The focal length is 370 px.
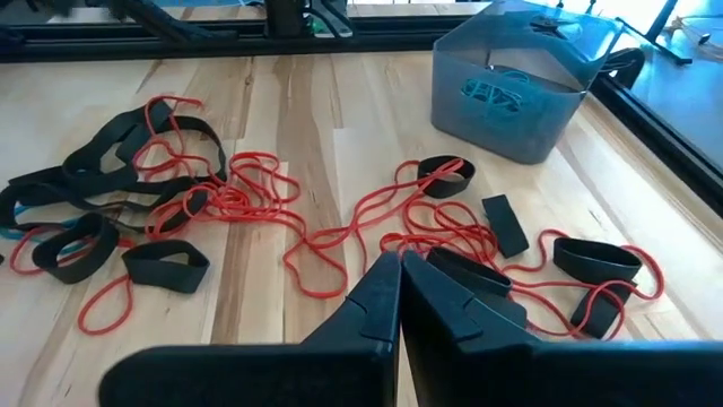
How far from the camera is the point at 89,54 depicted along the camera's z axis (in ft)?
1.511

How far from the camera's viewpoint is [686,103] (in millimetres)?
2112

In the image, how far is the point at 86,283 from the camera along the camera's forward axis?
0.813 ft

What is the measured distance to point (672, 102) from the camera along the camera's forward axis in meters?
2.122

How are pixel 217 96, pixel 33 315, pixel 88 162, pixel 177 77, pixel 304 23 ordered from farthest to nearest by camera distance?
1. pixel 304 23
2. pixel 177 77
3. pixel 217 96
4. pixel 88 162
5. pixel 33 315

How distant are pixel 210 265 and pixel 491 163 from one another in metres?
0.259

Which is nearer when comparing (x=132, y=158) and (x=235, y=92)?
(x=132, y=158)

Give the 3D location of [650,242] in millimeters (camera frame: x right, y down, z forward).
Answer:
(222, 31, 286)

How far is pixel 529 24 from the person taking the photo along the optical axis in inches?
18.13

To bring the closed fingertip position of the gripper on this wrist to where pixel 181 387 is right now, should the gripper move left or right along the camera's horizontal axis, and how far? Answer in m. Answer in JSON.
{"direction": "left", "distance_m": 0.029}

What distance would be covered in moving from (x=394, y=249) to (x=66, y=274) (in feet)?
0.729

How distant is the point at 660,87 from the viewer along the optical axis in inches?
88.00

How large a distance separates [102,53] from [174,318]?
410 mm

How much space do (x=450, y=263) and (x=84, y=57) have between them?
1.702ft

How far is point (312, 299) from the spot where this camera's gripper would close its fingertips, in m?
0.152

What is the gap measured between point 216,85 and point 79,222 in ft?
0.761

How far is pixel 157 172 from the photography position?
322 mm

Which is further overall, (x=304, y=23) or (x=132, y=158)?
(x=304, y=23)

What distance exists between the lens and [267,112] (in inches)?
15.50

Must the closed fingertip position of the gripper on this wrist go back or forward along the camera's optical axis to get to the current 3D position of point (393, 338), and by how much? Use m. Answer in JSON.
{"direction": "back", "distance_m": 0.049}

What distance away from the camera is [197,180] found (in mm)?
296

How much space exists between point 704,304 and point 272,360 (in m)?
0.327

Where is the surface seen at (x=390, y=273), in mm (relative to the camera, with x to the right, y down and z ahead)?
(5, 16, 87)

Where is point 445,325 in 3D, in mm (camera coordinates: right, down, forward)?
(13, 21, 63)

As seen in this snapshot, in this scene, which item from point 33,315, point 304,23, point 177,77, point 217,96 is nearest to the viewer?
point 33,315

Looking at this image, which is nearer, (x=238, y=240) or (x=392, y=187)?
(x=238, y=240)

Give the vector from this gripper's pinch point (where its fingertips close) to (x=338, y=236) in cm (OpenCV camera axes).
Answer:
(-3.3, 0.7, 17.3)
